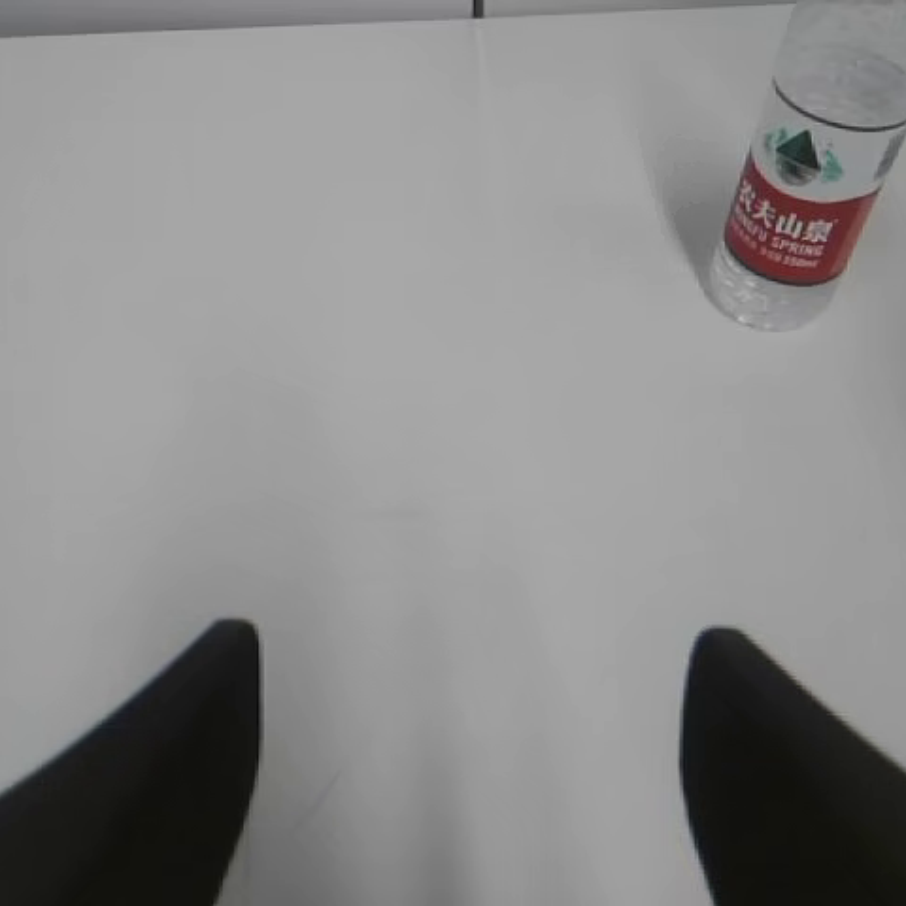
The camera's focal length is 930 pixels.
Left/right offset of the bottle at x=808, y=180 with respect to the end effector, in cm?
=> To be in line with the bottle at x=808, y=180, the fingertips should slide 14.2cm to the right.
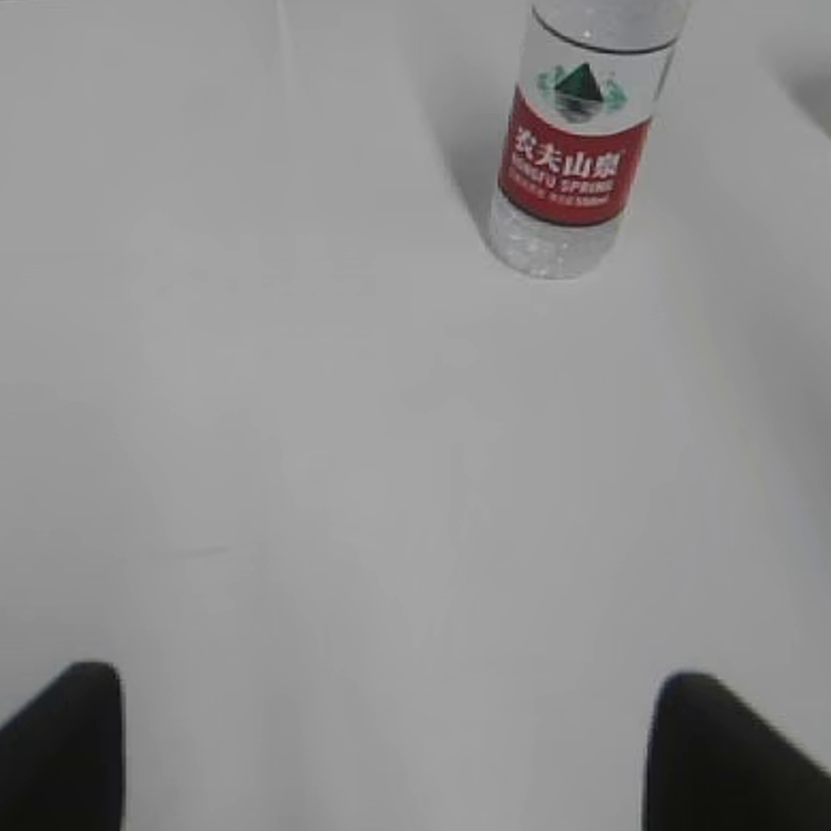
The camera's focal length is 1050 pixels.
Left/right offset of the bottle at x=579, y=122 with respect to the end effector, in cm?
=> To be in line with the bottle at x=579, y=122, the fingertips should slide 7.5cm to the right.
